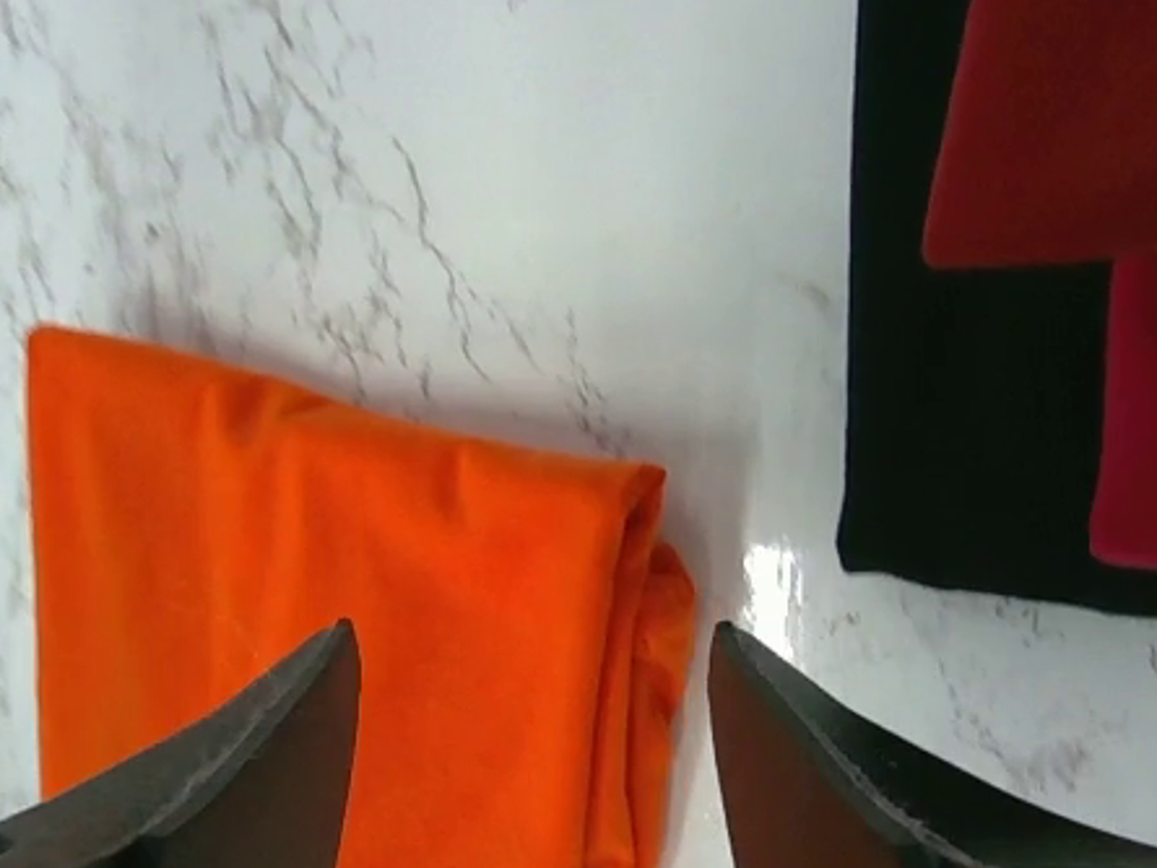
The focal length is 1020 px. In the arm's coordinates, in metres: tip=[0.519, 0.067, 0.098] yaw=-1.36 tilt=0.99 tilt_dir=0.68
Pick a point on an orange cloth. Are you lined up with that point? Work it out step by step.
Orange cloth: at (222, 510)
Going straight down, the gripper lands at: (752, 602)
Gap right in the picture ≈ -0.147 m
Gap up in the picture ≈ 0.019 m
Picture right, in the arm's axes = (cos(yaw), sin(yaw)) = (cos(-1.36), sin(-1.36)) = (0.209, -0.978)
Picture up, in the arm's axes = (-sin(yaw), cos(yaw)) = (0.978, 0.209)
Move = gap right · picture right + gap up · picture up = -0.147 · (0.209, -0.978) + 0.019 · (0.978, 0.209) = (-0.012, 0.148) m
New position = tip + move = (0.519, 0.067) + (-0.012, 0.148) = (0.507, 0.215) m
Distance to move = √((-0.012)² + 0.148²) = 0.148 m
Lined up (within 0.02 m)? 0.148 ≥ 0.02, so no
